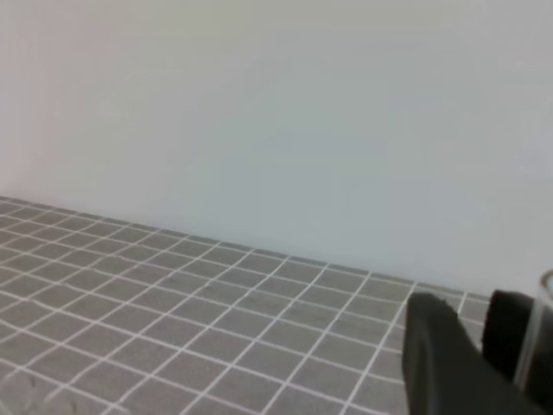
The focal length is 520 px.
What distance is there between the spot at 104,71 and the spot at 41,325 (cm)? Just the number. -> 33.3
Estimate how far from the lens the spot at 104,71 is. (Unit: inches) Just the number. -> 25.6
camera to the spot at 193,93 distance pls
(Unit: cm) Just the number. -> 60.4
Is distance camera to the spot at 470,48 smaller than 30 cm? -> No.
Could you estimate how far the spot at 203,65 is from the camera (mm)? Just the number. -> 584
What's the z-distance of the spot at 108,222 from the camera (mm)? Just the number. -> 713
